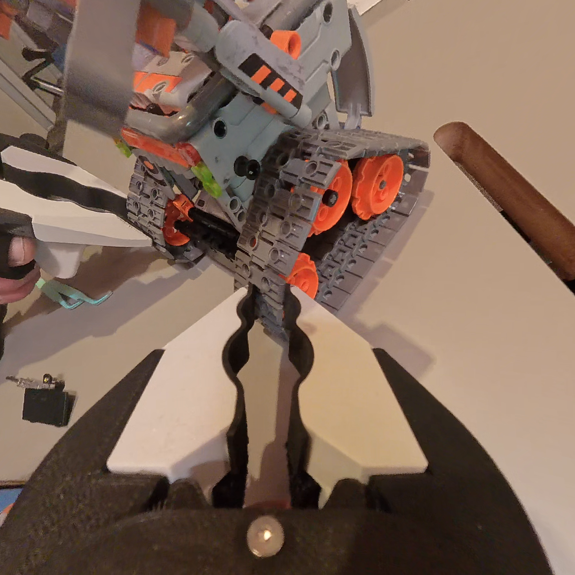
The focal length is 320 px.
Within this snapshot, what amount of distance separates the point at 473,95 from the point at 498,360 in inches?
7.07

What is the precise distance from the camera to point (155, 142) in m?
0.131

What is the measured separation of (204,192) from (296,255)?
83 millimetres

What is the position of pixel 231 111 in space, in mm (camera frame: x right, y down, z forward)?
(-21, -62, 119)

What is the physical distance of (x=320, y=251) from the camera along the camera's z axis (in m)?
0.186

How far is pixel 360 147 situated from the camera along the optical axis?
13.2cm

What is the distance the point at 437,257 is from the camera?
0.601ft

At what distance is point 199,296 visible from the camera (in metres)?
0.231

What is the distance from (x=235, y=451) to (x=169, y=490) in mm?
17

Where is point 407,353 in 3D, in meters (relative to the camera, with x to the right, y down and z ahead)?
(0.061, 0.035, 0.163)

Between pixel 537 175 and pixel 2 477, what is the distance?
0.405 m

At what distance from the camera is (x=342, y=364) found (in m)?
0.088

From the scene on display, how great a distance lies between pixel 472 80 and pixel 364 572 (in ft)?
0.938

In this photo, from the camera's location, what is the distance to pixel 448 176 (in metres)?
0.206

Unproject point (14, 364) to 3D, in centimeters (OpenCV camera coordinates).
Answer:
(-25.1, 7.1, 27.1)

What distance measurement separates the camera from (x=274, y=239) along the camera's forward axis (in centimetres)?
13.7

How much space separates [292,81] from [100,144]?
2.433 feet

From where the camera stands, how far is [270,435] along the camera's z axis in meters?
0.164
